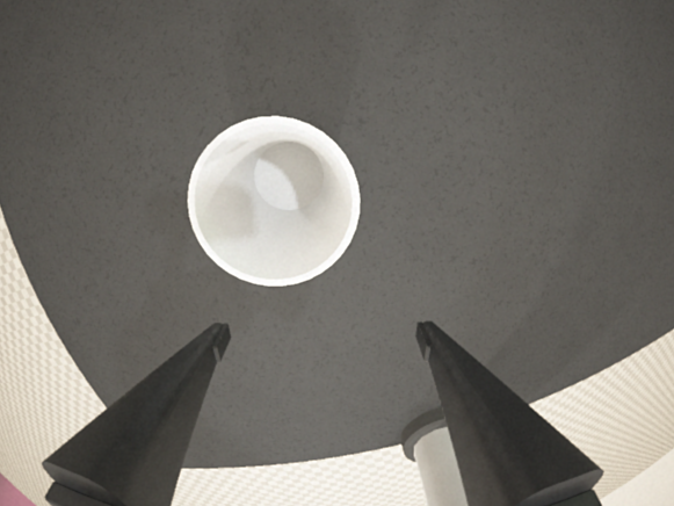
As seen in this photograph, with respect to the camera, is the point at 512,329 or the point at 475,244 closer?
the point at 475,244

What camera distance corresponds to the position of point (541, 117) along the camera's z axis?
220 millimetres

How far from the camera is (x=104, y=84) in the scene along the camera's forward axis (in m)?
0.19

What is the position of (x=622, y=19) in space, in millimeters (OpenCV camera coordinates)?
(273, -227, 179)

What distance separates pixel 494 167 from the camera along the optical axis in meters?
0.23

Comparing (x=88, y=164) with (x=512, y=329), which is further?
(x=512, y=329)

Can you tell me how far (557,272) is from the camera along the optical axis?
27.3cm

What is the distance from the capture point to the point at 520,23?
7.50 inches

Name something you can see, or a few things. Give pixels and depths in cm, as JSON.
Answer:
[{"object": "cup", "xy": [274, 201], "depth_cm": 23.3}]

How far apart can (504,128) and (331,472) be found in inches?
70.83

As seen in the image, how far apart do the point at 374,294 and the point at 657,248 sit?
0.36 metres

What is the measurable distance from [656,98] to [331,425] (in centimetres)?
50.1

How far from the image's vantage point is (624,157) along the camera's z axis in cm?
23.2

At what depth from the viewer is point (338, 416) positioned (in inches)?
12.67

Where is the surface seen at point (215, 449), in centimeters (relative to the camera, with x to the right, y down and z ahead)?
(-15.0, 23.9, 34.1)

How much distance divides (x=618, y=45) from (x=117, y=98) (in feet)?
1.44

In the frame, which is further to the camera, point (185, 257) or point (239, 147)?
point (185, 257)

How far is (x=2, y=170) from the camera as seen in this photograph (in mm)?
203
